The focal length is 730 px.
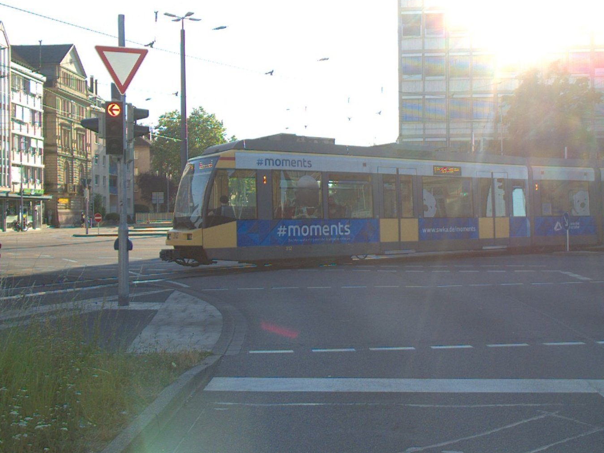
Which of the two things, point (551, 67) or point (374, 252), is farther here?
point (551, 67)

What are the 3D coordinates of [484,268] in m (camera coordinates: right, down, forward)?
(4.84, 1.06, 19.05)

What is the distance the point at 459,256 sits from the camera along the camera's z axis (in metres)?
23.9

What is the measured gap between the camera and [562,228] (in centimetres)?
2550

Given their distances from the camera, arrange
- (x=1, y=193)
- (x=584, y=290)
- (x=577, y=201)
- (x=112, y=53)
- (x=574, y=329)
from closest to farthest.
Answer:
1. (x=574, y=329)
2. (x=112, y=53)
3. (x=584, y=290)
4. (x=577, y=201)
5. (x=1, y=193)

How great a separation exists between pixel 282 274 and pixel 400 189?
240 inches

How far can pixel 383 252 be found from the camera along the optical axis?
21.2 metres

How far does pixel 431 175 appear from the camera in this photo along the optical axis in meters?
22.3

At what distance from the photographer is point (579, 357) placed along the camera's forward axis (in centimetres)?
756

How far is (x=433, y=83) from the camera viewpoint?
54.4 m

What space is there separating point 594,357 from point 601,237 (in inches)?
800

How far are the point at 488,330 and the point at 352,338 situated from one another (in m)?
1.90

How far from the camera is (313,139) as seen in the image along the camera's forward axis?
20313 millimetres

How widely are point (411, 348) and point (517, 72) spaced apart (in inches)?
1934

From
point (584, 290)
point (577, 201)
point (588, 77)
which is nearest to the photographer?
point (584, 290)

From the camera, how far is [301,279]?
16.5 meters

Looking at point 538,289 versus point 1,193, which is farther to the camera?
point 1,193

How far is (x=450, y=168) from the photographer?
22.8m

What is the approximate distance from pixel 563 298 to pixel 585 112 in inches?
1449

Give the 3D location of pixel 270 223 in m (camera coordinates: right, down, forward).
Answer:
(-0.82, -0.08, 18.88)

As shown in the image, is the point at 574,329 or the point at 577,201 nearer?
the point at 574,329

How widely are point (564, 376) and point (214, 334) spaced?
4299mm

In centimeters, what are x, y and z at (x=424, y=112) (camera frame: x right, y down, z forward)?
(928, -829, 5454)
